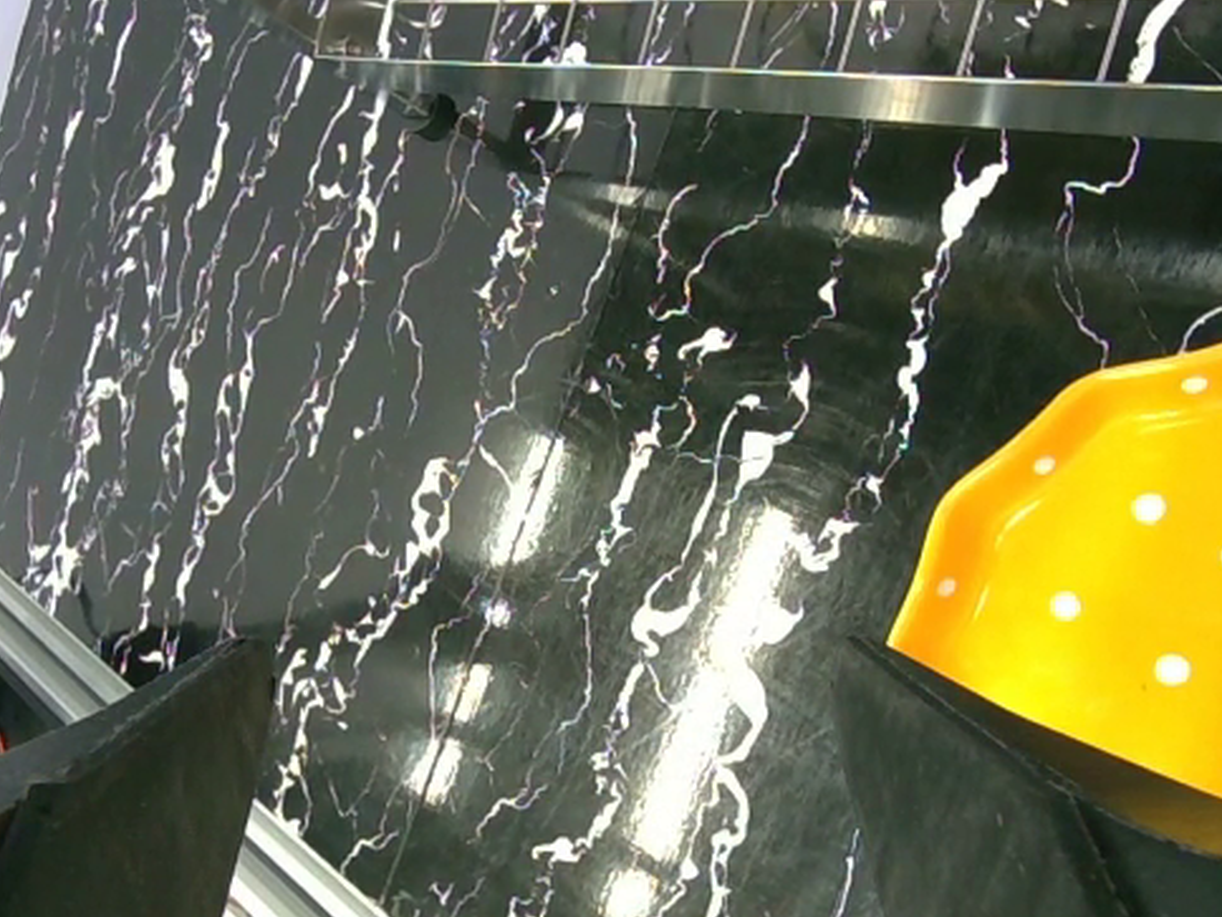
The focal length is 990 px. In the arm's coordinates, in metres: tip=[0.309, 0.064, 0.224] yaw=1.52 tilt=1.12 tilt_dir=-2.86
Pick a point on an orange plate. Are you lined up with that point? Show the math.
Orange plate: pixel (1137, 577)
Where the gripper would land if lowered vertically: (918, 665)
Offset right in the picture ≈ 0.066 m
Offset up in the picture ≈ 0.024 m
Picture right, in the arm's axes = (cos(yaw), sin(yaw)) = (cos(1.52), sin(1.52)) = (0.051, 0.999)
Picture up, in the arm's axes = (-sin(yaw), cos(yaw)) = (-0.999, 0.051)
Move = offset right × picture right + offset up × picture up = 0.066 × (0.051, 0.999) + 0.024 × (-0.999, 0.051) = (-0.021, 0.067) m
Goal = tip + move = (0.309, 0.064) + (-0.021, 0.067) = (0.288, 0.131) m
Length of the move = √((-0.021)² + 0.067²) = 0.070 m
Lined up (within 0.02 m)? 0.070 ≥ 0.02, so no
